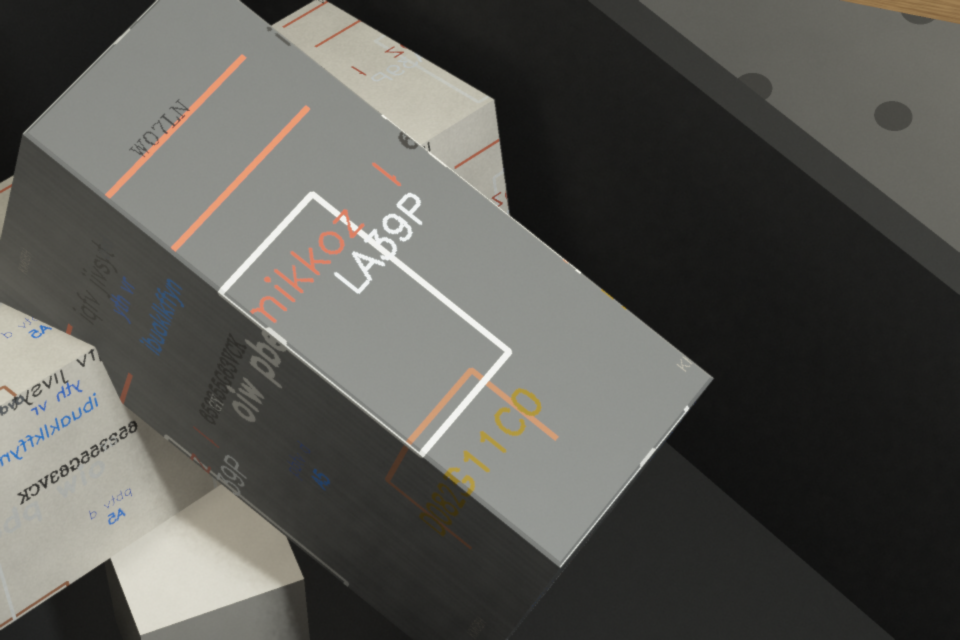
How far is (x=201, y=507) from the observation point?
0.852 m

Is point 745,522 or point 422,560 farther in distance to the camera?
point 745,522

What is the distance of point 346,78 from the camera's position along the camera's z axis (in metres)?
0.875

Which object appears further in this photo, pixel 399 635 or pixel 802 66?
pixel 802 66

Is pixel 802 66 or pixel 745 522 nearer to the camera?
pixel 745 522

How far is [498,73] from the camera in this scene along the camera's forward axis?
0.877 metres

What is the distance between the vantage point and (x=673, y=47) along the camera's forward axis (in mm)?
805

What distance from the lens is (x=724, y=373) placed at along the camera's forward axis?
880mm

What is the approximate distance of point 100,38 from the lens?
945 mm

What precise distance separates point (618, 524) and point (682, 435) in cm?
3.2

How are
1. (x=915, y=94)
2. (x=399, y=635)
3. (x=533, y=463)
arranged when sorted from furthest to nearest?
(x=915, y=94), (x=399, y=635), (x=533, y=463)

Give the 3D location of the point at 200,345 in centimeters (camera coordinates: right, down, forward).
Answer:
(-6.7, 0.6, 75.8)

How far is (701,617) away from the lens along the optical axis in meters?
0.901

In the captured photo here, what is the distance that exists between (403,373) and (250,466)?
3.00 inches

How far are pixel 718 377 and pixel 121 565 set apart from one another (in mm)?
175

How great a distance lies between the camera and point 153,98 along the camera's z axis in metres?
0.746

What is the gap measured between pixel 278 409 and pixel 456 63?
17.1 cm

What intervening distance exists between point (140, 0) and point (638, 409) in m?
0.275

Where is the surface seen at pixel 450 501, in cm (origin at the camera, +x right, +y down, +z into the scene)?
(-0.7, 4.2, 73.4)

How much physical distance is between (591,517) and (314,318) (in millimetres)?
79

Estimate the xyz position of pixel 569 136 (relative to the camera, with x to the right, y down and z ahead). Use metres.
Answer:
(0.025, -0.050, 0.867)

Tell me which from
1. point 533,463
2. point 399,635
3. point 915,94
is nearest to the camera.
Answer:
point 533,463

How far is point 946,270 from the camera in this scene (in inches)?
30.11
